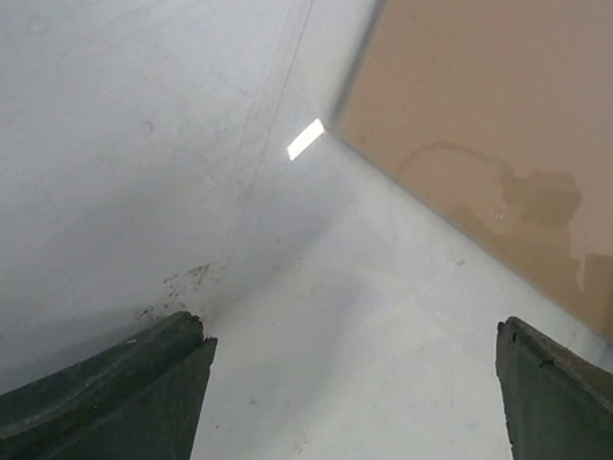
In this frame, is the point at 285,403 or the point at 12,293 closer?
the point at 12,293

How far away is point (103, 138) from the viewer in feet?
0.434

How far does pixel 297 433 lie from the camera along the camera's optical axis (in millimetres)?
181

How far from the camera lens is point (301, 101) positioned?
0.540ft

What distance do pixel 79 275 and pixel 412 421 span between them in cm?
14.1

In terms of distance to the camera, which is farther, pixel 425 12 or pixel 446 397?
pixel 446 397

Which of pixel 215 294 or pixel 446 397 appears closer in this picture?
pixel 215 294

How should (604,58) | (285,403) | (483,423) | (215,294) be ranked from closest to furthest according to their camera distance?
1. (215,294)
2. (285,403)
3. (483,423)
4. (604,58)

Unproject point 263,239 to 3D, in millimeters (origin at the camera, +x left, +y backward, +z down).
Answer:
(11, -163, 3)

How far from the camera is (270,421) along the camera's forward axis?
173 millimetres

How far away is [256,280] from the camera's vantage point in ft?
0.536

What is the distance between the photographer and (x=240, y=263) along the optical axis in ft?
0.522

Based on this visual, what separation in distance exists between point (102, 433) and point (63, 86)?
2.81 inches

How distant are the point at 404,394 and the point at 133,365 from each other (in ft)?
0.430

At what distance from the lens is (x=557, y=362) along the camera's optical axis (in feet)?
0.331

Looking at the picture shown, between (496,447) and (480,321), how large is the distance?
0.072 m

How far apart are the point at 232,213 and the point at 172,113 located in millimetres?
30

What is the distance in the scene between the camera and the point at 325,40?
0.548 ft

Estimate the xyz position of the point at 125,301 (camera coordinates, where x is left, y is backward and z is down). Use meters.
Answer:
(0.042, -0.140, 0.017)

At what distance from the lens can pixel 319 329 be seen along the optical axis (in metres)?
0.181

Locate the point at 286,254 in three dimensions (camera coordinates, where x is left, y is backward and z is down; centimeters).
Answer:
(0.5, -16.9, 0.7)

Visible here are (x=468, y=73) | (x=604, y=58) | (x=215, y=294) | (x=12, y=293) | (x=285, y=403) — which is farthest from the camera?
(x=604, y=58)
